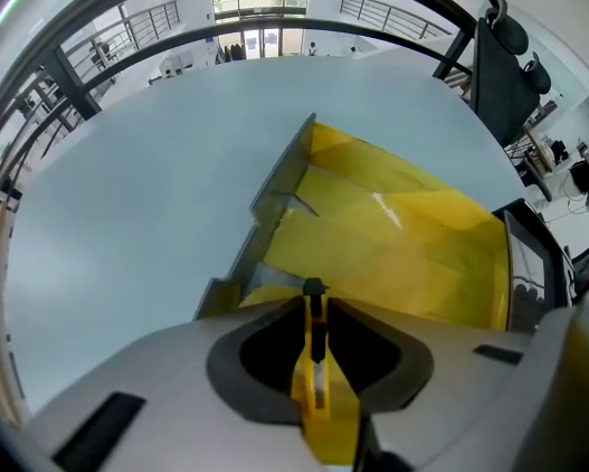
<question>Is the camera closer to the surface at (363,144) than to the yellow tray near (406,233)? Yes or no?</question>
<answer>yes</answer>
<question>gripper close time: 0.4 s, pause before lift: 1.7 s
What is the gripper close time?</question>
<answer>0.4 s</answer>
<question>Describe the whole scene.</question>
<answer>A gripper reaches over a pale table where a yellow container with a grey outer side sits. A dark-framed object stands at the right of the container, and something black is at the table's far right corner. Dark railings run behind the table, with a bright indoor space and glass doors beyond.</answer>
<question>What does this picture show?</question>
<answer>It shows a wide-angle view from a gripper over a yellow container on a pale table, with railings and a bright indoor space behind.</answer>
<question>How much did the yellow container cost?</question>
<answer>The photo can't show what the yellow container cost.</answer>
